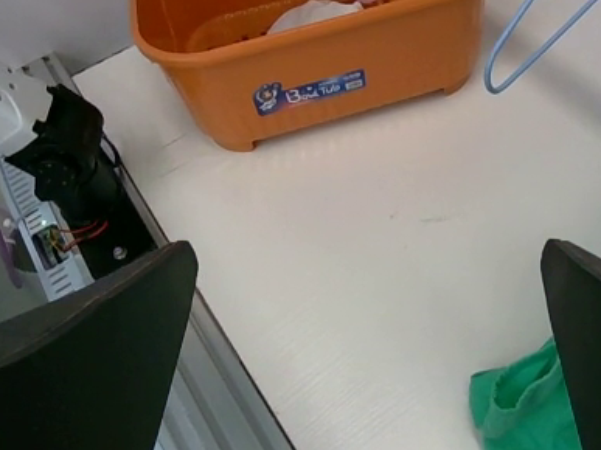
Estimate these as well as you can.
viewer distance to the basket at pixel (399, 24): 22.6 inches
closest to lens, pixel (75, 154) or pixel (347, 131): pixel (75, 154)
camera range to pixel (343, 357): 22.0 inches
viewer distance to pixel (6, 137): 22.3 inches
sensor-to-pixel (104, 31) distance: 35.4 inches
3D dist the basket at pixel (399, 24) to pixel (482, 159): 7.0 inches
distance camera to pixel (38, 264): 27.1 inches
